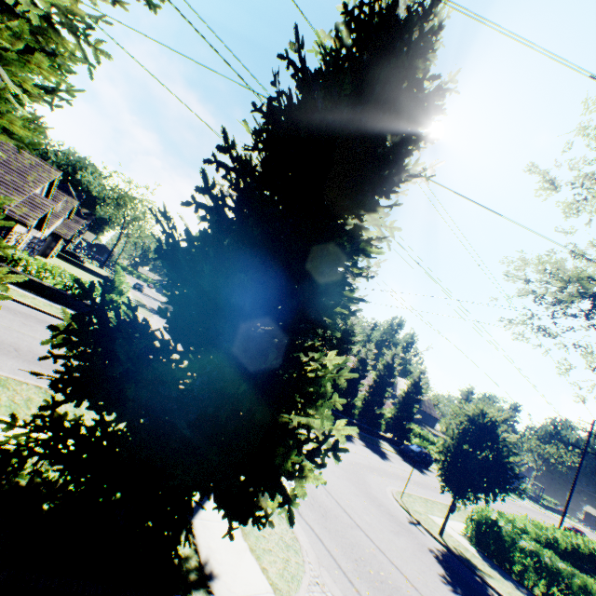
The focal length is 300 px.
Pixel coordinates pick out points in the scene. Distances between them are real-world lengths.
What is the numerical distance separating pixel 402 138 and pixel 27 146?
5.79 m

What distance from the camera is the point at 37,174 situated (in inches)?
850

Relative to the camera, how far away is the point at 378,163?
5.42 m

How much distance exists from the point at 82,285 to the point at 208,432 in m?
2.57

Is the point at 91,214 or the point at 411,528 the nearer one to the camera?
the point at 411,528

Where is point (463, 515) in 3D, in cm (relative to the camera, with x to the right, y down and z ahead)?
(1083, 1424, 1952)

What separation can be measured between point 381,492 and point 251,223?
16350mm

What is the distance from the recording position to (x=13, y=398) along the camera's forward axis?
274 inches

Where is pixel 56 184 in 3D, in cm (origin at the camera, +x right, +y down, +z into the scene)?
(-1954, -915, 2409)

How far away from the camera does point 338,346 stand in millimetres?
32594

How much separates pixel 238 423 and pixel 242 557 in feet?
11.9

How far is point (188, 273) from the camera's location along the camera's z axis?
4.31m

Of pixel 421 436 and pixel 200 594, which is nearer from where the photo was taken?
pixel 200 594

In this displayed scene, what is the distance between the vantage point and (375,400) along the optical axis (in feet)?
115

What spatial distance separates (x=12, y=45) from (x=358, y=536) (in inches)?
515

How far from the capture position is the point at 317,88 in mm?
6352

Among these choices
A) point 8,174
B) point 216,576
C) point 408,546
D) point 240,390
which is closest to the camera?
point 240,390

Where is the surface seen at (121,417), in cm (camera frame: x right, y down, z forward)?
(-209, 141, 352)

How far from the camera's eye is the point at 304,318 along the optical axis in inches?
195

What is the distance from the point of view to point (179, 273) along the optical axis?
181 inches

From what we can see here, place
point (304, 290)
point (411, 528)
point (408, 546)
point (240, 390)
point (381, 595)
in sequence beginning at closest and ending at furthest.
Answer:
point (240, 390) < point (304, 290) < point (381, 595) < point (408, 546) < point (411, 528)

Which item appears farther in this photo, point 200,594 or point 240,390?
point 200,594

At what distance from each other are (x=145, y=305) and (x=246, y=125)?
137 ft
